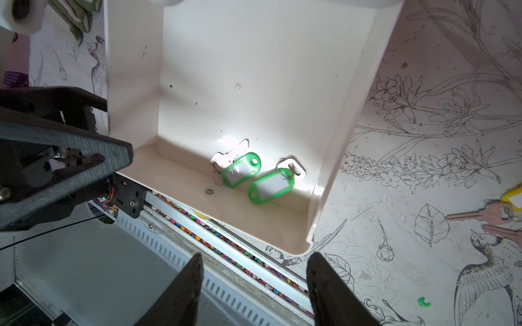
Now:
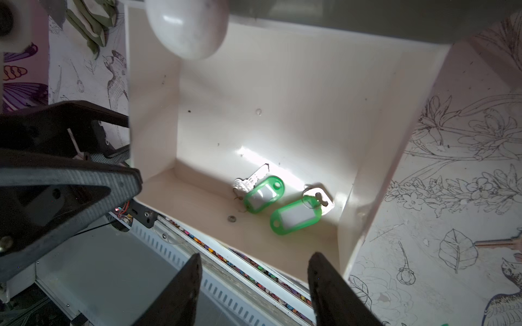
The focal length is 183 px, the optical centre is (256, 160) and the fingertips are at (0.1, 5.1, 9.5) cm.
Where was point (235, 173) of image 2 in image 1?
[215, 149]
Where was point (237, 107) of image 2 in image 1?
[217, 83]
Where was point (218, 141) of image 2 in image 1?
[199, 118]
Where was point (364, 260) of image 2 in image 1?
[346, 239]
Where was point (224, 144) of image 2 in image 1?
[204, 121]
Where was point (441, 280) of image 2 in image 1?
[417, 255]
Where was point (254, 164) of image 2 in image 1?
[233, 140]
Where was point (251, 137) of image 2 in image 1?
[230, 113]
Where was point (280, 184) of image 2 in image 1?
[257, 161]
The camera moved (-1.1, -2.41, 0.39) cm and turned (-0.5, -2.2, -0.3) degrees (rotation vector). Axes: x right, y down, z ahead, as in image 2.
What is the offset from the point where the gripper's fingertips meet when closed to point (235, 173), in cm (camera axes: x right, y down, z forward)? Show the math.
Match in image 1: (215, 149)
Lens distortion: small, but non-square pixels can throw off triangulation
Depth by eye ≈ 20.8 cm
Right of the camera = (x − centre x) × depth ÷ focal length = (235 − 256) × 20.8 ÷ 183 = -2.4 cm
Down from the camera = (y − centre y) × depth ÷ focal length = (173 − 160) × 20.8 ÷ 183 = 1.5 cm
From the fingertips = (right, down, depth) − fingertips = (-2.4, 1.5, 20.8) − (0.1, 5.1, 9.5) = (-2.5, -3.6, 11.3) cm
Between the fingers? no
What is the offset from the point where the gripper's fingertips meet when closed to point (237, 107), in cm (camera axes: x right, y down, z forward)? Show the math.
Match in image 1: (217, 83)
Lens distortion: small, but non-square pixels can throw off triangulation
Depth by eye ≈ 18.2 cm
Right of the camera ≈ -1.9 cm
Down from the camera ≈ -4.9 cm
From the fingertips = (right, down, depth) − fingertips = (-1.9, -4.9, 18.2) − (0.1, 5.1, 9.5) = (-2.0, -10.0, 8.7) cm
Between the fingers? no
